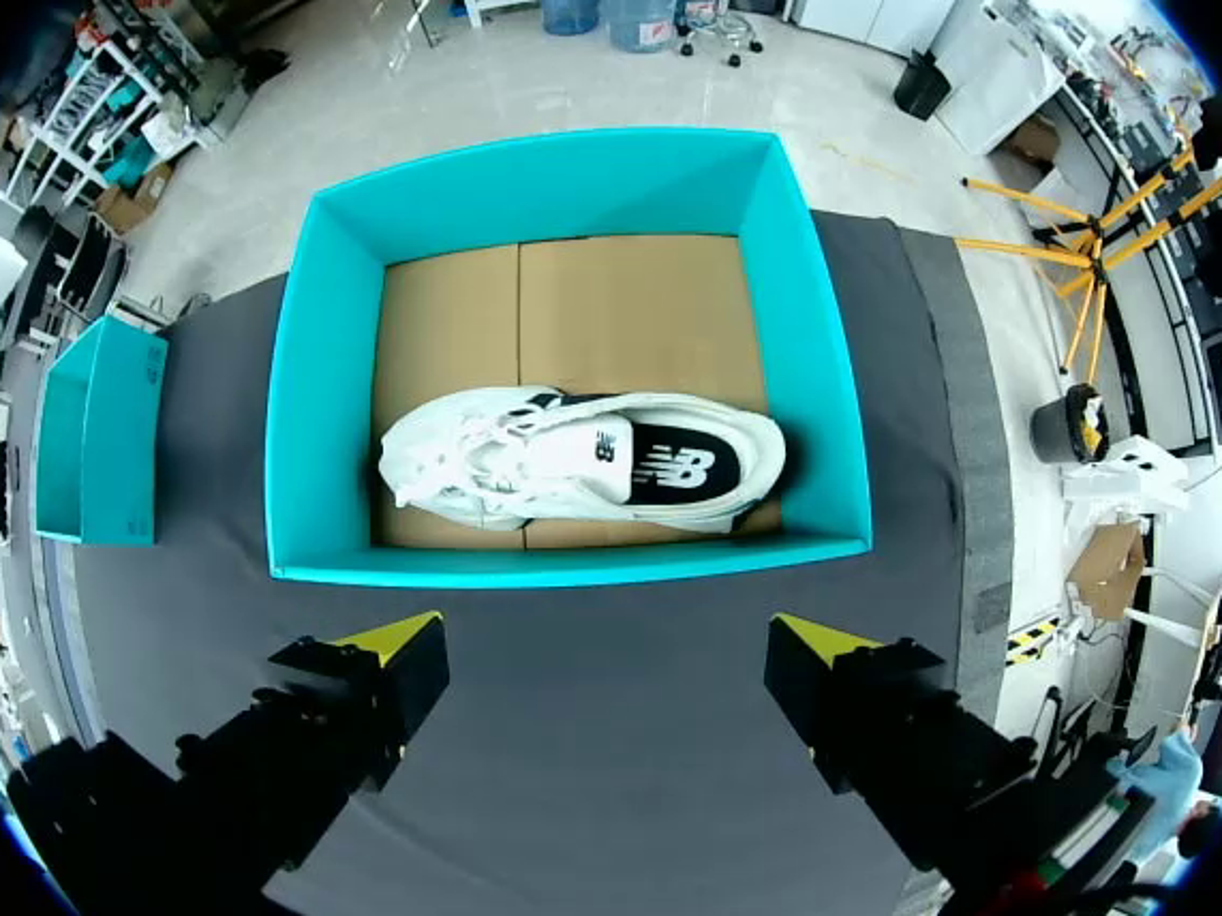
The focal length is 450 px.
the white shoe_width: 7.3 centimeters.
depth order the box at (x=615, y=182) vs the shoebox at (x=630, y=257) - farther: The shoebox.
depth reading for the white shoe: 28.2 centimeters.
